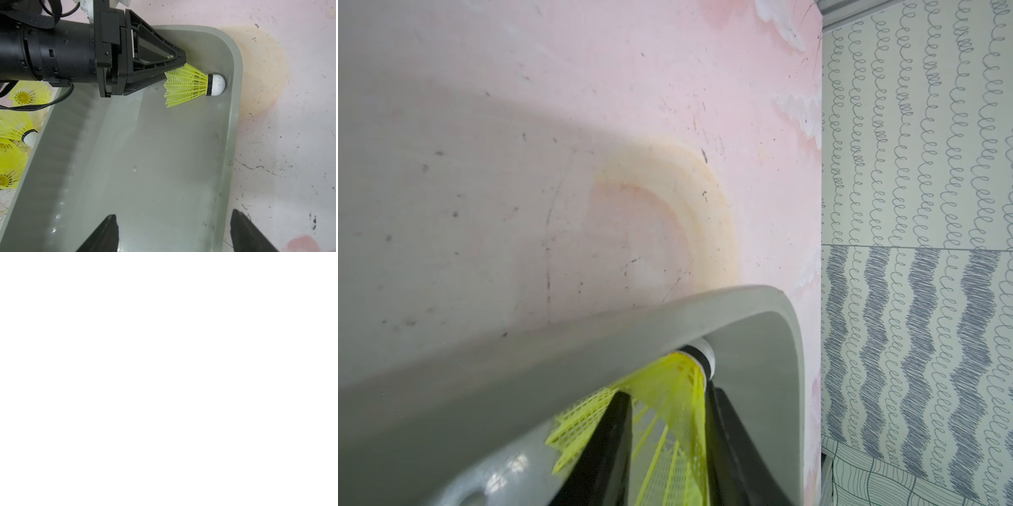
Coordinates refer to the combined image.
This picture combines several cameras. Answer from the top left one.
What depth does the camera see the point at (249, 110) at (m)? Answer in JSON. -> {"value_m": 0.216}
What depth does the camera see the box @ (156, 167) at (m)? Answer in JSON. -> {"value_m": 0.233}
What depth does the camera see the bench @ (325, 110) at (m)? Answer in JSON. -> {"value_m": 0.188}
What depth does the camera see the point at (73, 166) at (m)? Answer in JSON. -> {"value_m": 0.278}
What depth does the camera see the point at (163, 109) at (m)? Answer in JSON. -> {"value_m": 0.255}
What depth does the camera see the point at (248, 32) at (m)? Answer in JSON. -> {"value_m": 0.250}
